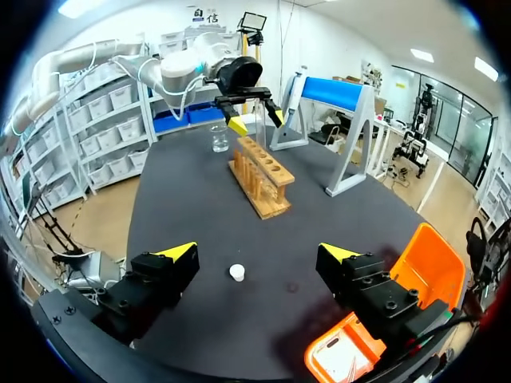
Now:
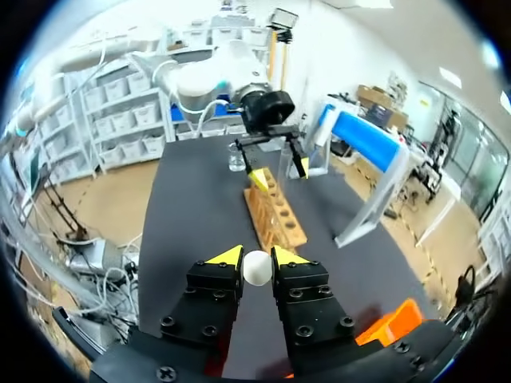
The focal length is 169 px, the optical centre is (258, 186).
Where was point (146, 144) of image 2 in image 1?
[132, 158]
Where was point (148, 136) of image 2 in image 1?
[134, 151]
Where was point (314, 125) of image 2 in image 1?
[286, 97]
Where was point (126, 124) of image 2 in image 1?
[111, 140]
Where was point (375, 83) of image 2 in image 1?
[349, 73]
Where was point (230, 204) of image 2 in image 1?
[217, 175]
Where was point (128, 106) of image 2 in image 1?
[112, 123]
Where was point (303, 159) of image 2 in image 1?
[277, 111]
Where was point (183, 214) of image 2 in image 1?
[171, 190]
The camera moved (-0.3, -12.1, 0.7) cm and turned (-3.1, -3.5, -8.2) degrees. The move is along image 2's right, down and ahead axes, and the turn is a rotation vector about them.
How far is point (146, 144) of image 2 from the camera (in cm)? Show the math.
In image 1: (132, 158)
Lens distortion: too large to triangulate
Depth ≈ 172.6 cm
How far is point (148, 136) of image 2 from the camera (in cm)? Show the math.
In image 1: (134, 151)
Lens distortion: too large to triangulate
Depth ≈ 181.5 cm
